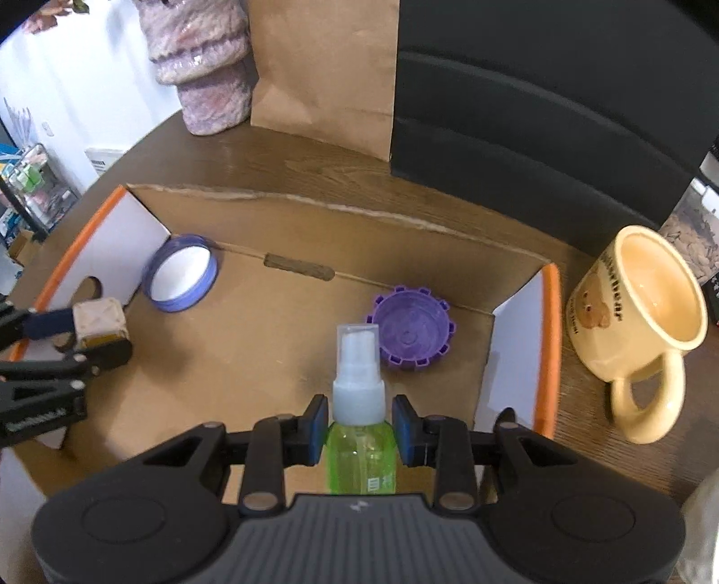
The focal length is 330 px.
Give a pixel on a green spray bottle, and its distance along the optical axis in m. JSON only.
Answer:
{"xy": [361, 454], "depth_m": 0.121}

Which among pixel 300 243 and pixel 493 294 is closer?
pixel 493 294

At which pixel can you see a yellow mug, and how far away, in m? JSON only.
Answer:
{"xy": [638, 310], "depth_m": 0.142}

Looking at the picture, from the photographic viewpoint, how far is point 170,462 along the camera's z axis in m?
0.070

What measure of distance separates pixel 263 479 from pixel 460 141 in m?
0.273

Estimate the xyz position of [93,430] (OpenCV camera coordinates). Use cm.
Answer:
(-20.9, 8.3, 18.9)

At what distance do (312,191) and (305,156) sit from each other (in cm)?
6.1

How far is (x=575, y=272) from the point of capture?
242 mm

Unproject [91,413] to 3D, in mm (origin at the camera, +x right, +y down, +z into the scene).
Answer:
(-214, 71, 195)

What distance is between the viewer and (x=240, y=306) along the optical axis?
0.763ft

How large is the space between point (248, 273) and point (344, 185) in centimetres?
12.5

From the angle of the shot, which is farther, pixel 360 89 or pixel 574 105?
pixel 360 89

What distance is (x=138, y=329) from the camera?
227 millimetres

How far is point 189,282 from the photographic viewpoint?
0.238 m

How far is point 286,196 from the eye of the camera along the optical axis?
0.615 feet

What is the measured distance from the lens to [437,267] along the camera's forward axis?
19.8 cm

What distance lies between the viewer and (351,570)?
0.039 meters

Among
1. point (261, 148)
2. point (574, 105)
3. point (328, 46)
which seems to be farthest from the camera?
point (261, 148)

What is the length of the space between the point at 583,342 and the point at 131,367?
333 millimetres
